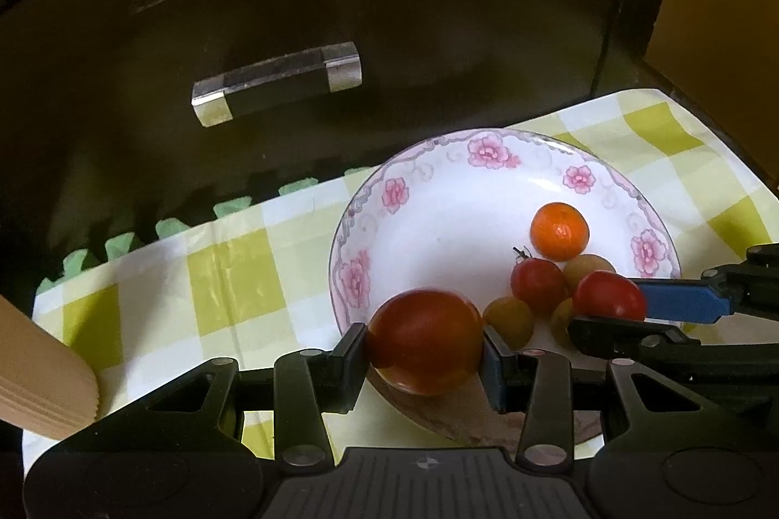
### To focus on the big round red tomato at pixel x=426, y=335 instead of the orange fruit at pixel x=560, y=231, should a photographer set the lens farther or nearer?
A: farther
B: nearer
B

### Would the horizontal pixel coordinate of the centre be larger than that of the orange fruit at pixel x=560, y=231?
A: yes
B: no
B

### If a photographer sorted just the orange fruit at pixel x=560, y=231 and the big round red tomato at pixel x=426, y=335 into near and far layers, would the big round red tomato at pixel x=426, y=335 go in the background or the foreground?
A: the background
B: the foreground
B

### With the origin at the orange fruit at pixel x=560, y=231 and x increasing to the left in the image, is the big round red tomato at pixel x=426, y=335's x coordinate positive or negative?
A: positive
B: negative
A

